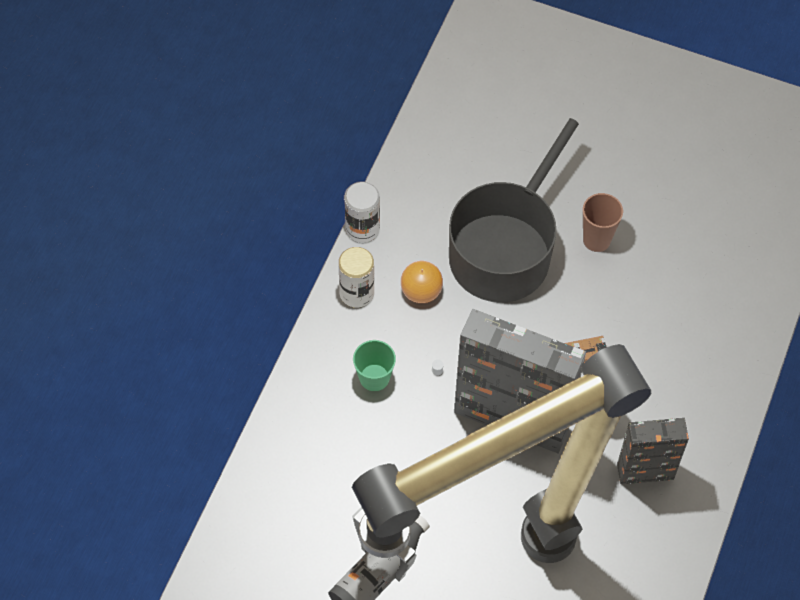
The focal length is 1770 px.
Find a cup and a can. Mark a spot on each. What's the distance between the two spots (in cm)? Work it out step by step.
Cup: at (374, 364), depth ≈ 327.7 cm
Can: at (356, 277), depth ≈ 323.5 cm
Offset in the image plane ≈ 16.4 cm
Depth offset = 327.7 - 323.5 = 4.2 cm
Total distance = √(offset in the image plane² + depth offset²) = √(16.4² + 4.2²) = 16.9 cm
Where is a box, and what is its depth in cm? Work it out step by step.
Position in the image: (652, 450)
Opposite edges: (620, 453), (685, 448)
Apparent span = √((685 - 620)² + (453 - 448)²) = 65 px
Real span ≈ 11.5 cm
Depth = focal length · real span / apparent span = 1770 · 11.5 / 65 = 313.2 cm
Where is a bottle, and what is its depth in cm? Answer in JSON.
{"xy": [374, 571], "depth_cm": 279.6}
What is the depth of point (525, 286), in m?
3.31
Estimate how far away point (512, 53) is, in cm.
362.7
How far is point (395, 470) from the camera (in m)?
2.60
